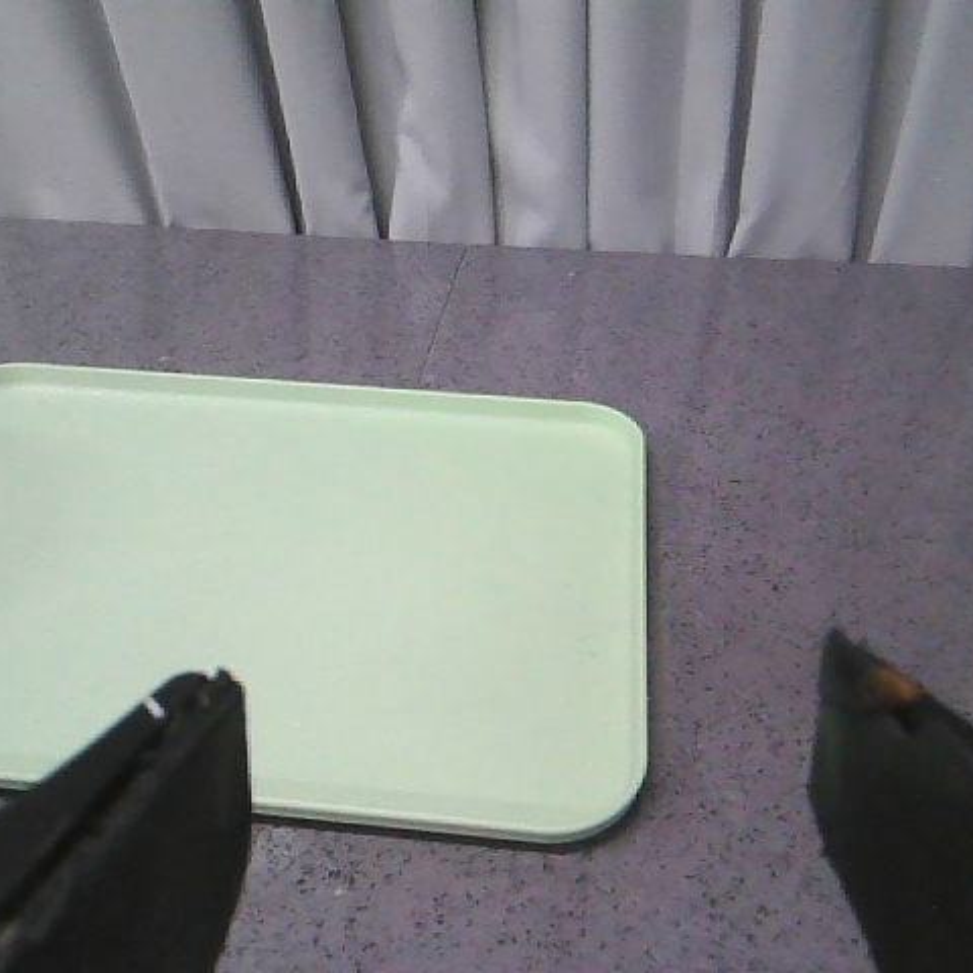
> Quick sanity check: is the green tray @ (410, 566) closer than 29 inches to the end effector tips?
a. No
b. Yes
b.
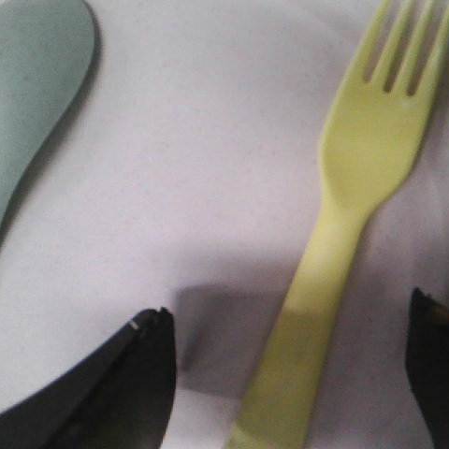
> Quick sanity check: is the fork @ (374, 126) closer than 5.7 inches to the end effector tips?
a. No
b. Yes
b.
